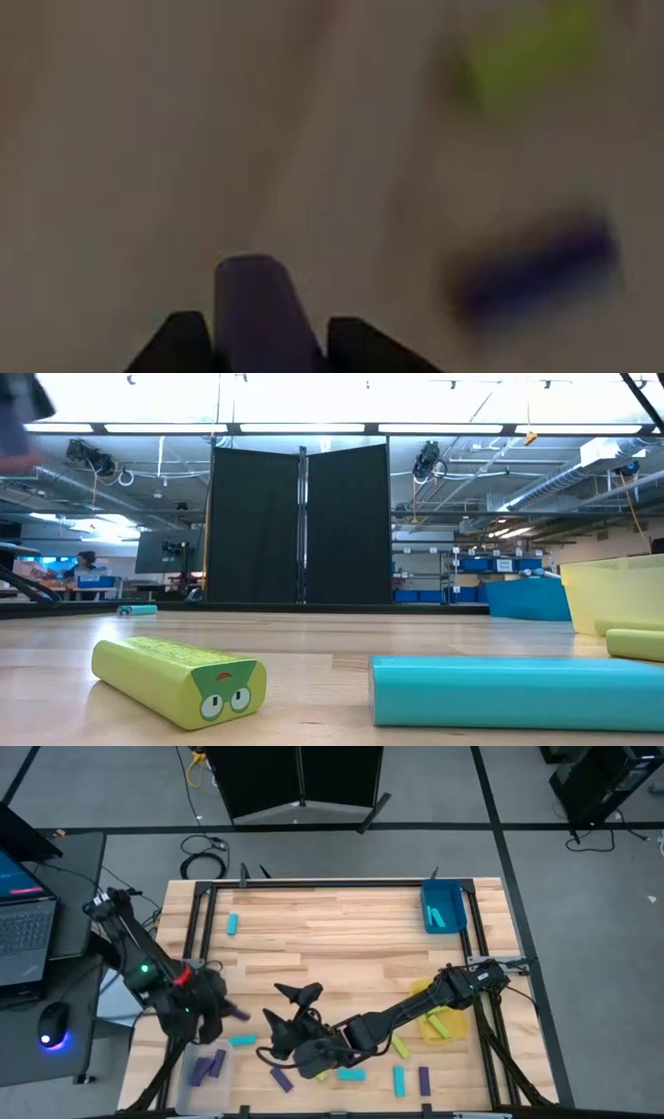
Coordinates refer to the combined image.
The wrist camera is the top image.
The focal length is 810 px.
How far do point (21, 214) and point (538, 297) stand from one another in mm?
208

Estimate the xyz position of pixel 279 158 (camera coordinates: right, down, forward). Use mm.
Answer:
(-21, -11, 318)

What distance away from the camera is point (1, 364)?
0.828 ft

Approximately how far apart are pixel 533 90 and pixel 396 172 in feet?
0.281

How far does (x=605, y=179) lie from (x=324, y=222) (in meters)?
0.144

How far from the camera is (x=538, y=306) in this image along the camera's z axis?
0.347 meters

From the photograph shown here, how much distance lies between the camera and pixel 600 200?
0.384 meters

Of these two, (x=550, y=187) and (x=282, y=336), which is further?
(x=550, y=187)

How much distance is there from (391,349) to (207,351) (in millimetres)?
21

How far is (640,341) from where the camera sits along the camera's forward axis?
37.2 cm

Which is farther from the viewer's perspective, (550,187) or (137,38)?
(550,187)

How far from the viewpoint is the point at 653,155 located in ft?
1.328

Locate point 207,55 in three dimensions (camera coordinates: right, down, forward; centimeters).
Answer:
(-5.0, -5.1, 31.6)

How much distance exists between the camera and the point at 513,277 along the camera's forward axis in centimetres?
34.2

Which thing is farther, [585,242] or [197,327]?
[585,242]

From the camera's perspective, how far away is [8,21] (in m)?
0.283

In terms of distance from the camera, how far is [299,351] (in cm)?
8.9
